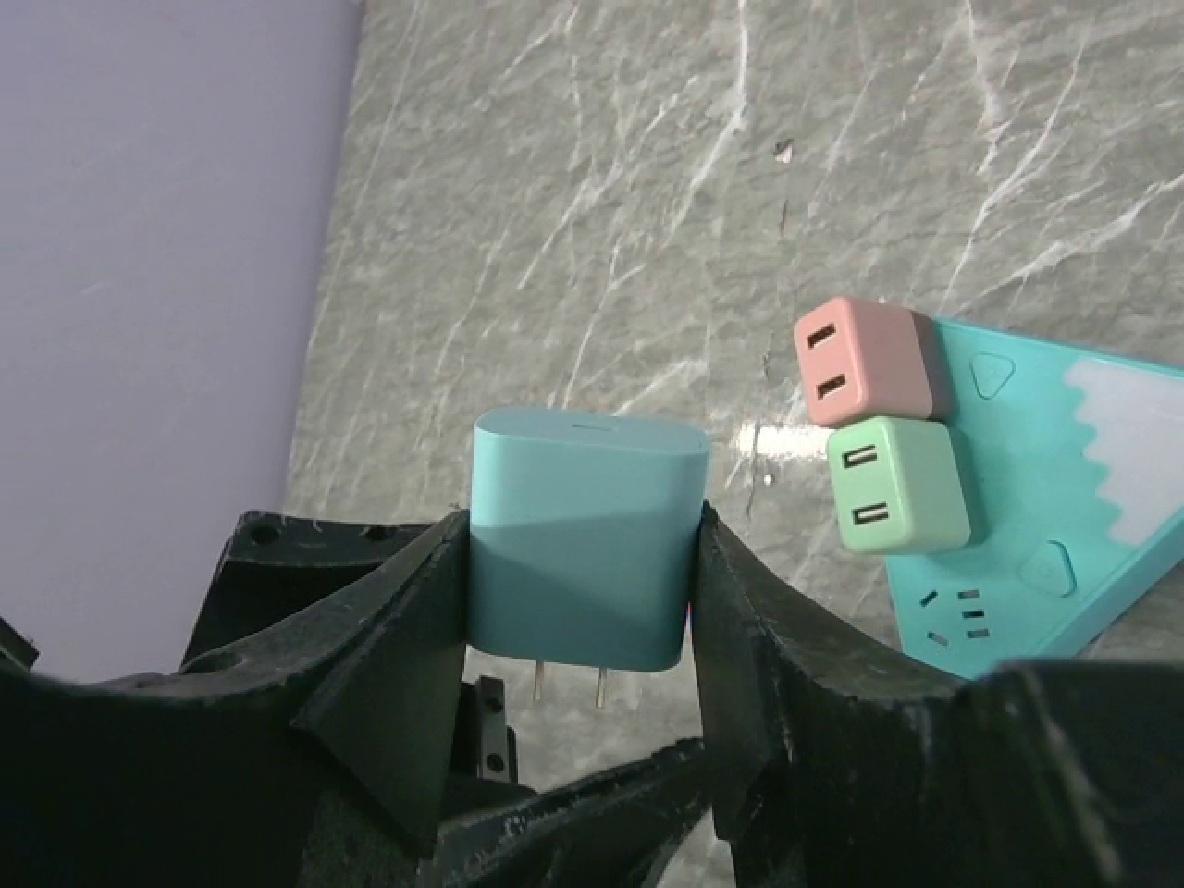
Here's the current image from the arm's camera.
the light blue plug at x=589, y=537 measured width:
40 millimeters
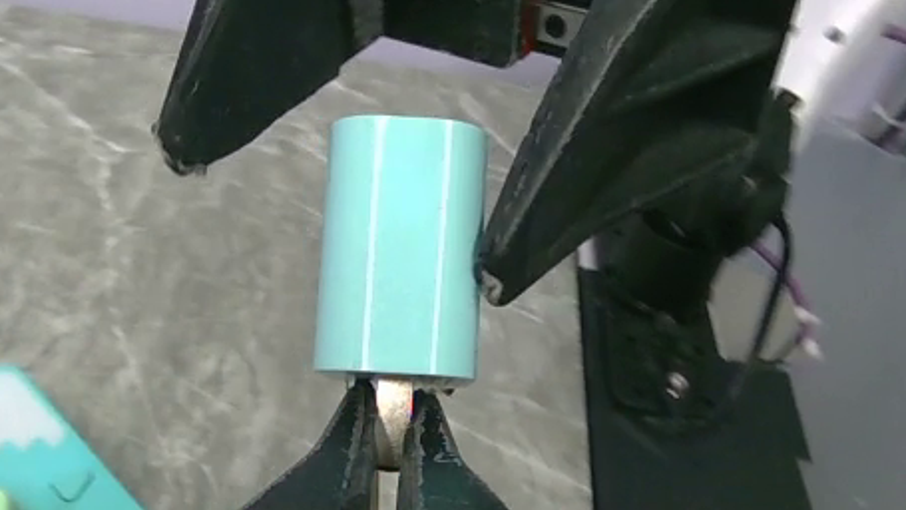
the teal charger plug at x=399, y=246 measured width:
24 millimeters
